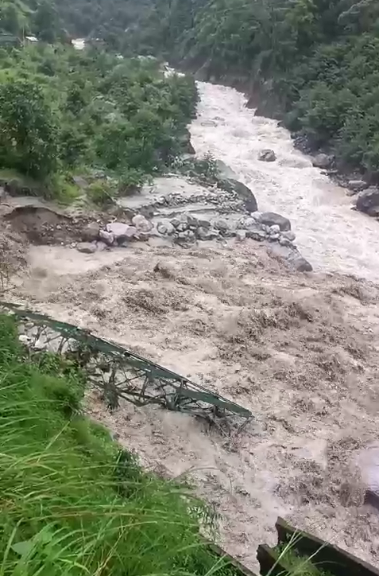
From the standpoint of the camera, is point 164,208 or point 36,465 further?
point 164,208

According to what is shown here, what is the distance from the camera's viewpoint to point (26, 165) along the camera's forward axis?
10.9m

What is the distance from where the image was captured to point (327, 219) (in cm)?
1406

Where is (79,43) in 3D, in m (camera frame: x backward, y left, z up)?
(-36.03, 6.26, 13.85)

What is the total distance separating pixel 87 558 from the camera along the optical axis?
2047 mm

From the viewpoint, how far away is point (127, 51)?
34.5 meters

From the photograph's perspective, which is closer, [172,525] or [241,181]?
[172,525]

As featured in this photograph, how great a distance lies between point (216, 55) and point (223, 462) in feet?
87.8

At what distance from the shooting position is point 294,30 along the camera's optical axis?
24.0m

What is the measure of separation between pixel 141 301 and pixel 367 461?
3.90m

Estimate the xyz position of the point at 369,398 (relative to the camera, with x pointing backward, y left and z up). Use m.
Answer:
(-7.78, -2.20, -1.36)

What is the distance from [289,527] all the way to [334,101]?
17813 millimetres

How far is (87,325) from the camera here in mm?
8305

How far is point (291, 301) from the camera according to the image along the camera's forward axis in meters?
9.55

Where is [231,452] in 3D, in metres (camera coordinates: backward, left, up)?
(-6.55, -0.43, -1.69)

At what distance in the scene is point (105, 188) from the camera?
12.1 m

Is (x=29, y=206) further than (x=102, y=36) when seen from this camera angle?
No

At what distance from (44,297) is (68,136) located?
18.0 feet

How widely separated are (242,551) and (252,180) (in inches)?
469

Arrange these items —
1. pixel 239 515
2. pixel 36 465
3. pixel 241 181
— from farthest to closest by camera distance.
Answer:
pixel 241 181 > pixel 239 515 > pixel 36 465

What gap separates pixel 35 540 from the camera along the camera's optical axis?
1947 mm

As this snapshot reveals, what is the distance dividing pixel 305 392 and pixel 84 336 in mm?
2819

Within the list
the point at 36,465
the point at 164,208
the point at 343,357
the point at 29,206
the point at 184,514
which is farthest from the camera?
the point at 164,208
